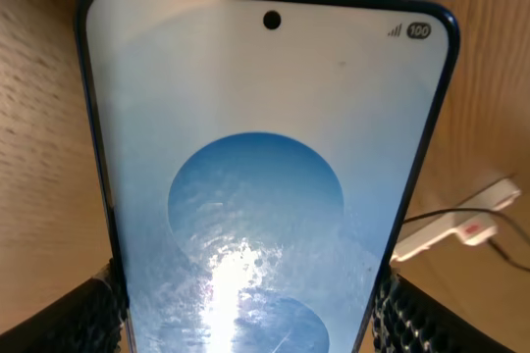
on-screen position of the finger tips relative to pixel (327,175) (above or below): below
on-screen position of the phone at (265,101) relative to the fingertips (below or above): above
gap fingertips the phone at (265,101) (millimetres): 57
